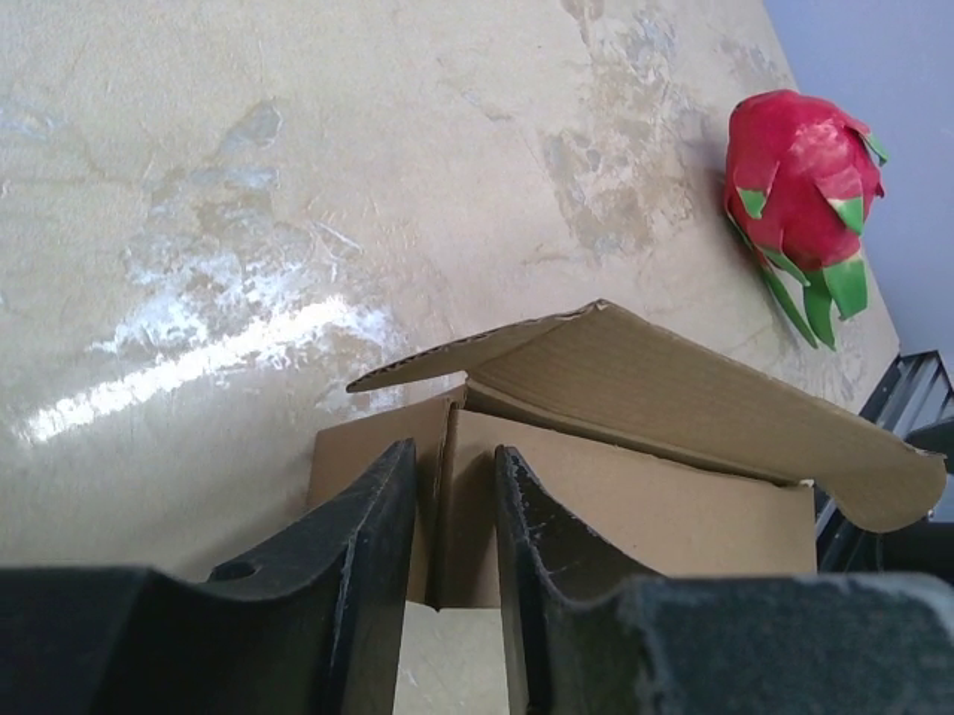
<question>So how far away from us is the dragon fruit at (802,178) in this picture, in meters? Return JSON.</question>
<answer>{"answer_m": 0.358}</answer>
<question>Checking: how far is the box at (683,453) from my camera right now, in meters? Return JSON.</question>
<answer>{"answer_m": 0.193}</answer>
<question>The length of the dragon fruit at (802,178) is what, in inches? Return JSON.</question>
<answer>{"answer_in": 6.1}</answer>
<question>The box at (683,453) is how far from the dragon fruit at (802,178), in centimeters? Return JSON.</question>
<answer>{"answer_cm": 25.6}</answer>
